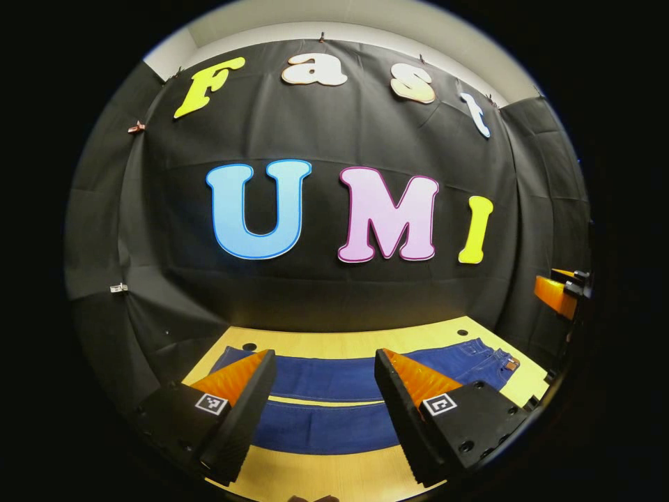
the depth at the spot at pixel column 329, row 282?
A: 103.7 cm
B: 37.4 cm
C: 22.5 cm
D: 62.3 cm
D
the depth at the spot at pixel column 290, row 260?
A: 30.0 cm
B: 59.1 cm
C: 116.6 cm
B
the depth at the spot at pixel column 412, row 199?
A: 128.5 cm
B: 58.6 cm
B
the depth at the spot at pixel column 195, row 207?
A: 5.0 cm
B: 51.4 cm
C: 23.7 cm
D: 10.9 cm
B
